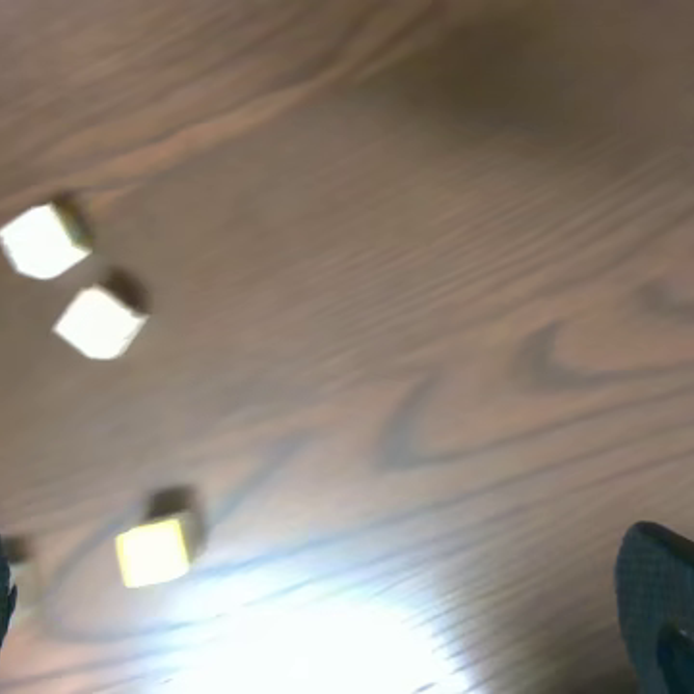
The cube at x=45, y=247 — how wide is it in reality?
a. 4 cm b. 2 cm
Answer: a.
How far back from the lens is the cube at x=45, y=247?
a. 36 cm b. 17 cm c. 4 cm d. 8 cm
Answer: a.
